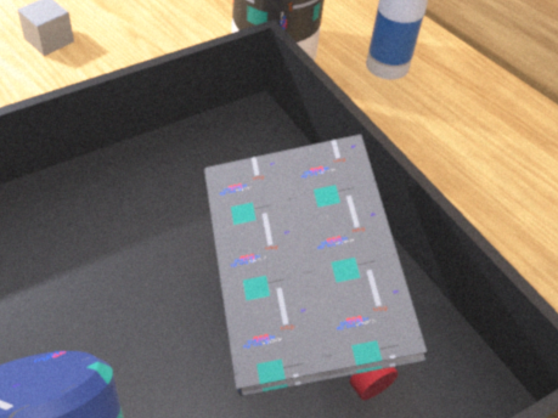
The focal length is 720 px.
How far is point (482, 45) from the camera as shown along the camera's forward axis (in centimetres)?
89.0

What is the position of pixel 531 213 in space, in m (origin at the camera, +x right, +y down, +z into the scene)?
(0.215, 0.004, 0.627)

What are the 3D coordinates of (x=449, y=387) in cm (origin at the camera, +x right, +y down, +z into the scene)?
(11.9, 12.5, 51.1)

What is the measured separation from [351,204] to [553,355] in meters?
0.163

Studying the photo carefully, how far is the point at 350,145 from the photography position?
53.3 cm

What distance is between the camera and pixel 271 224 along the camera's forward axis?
1.653ft

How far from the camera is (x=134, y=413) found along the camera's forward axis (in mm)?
479

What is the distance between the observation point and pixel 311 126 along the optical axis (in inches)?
25.48

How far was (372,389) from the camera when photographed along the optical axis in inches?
18.67

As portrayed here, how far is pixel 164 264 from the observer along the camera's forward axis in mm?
560

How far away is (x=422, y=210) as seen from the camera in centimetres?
54.6

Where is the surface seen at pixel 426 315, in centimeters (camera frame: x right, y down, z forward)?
(11.0, 8.0, 54.9)

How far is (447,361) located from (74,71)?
44.4cm

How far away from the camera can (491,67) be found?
75.2 centimetres

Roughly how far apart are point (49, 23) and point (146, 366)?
1.227 ft

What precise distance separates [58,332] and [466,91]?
0.452m
